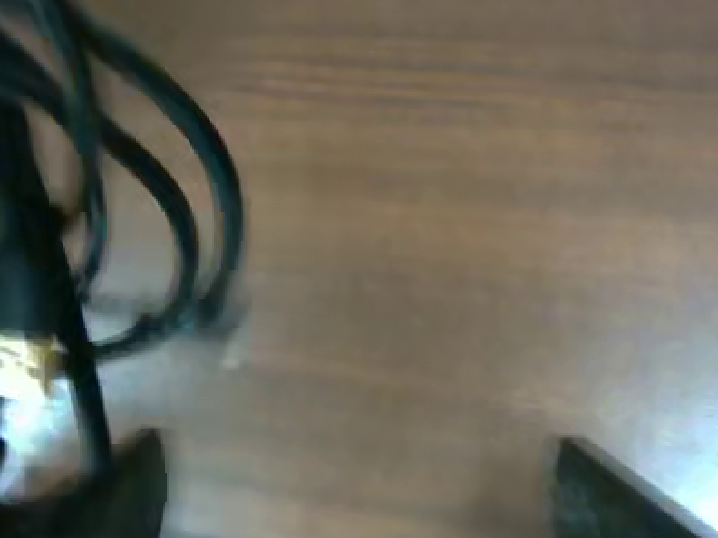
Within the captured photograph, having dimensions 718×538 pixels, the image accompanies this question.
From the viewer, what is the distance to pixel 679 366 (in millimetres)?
329

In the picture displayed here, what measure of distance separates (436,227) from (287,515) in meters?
0.215

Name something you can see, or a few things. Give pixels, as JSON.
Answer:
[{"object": "gold-tipped plug", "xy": [15, 354]}, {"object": "cables", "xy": [33, 194]}]

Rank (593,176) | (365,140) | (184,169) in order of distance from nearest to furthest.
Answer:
(593,176) → (365,140) → (184,169)

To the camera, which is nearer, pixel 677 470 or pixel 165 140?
pixel 677 470

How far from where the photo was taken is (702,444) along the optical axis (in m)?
0.330

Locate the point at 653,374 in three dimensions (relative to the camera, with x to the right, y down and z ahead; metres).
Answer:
(0.167, 0.059, 0.333)

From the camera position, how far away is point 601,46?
1.069ft

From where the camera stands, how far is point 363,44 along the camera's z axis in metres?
0.360

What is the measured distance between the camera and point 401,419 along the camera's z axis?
1.220 ft

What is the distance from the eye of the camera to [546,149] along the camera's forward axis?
1.108ft

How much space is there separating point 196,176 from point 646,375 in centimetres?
30.5

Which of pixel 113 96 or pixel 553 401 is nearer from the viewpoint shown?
pixel 553 401

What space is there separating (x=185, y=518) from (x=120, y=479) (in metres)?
0.379

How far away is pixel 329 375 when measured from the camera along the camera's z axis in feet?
1.253

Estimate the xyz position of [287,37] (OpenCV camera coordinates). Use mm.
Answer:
(-46, -149, 372)

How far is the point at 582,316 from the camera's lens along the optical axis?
34.0 centimetres

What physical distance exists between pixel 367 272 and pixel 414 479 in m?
0.133
